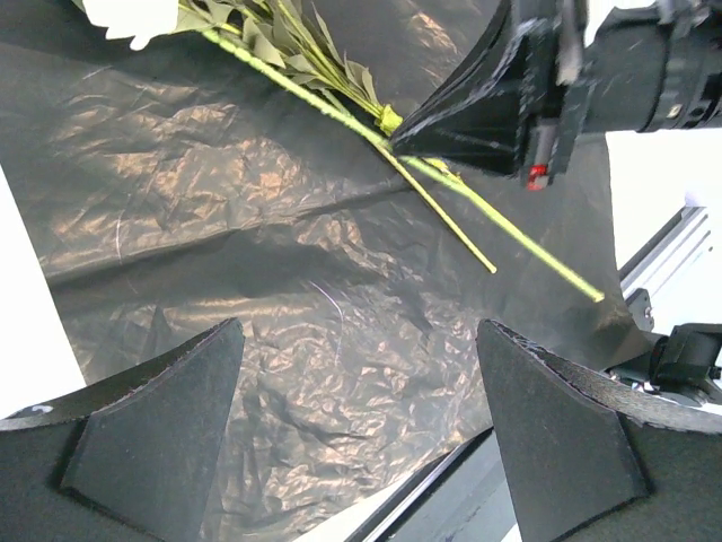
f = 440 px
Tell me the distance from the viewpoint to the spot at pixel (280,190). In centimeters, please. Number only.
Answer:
32.4
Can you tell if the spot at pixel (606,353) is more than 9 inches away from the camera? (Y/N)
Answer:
Y
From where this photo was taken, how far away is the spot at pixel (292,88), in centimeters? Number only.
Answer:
30.4
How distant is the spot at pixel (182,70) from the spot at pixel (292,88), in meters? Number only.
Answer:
0.071
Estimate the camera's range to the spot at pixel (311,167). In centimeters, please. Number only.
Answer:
33.5
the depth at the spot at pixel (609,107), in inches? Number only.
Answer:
8.0
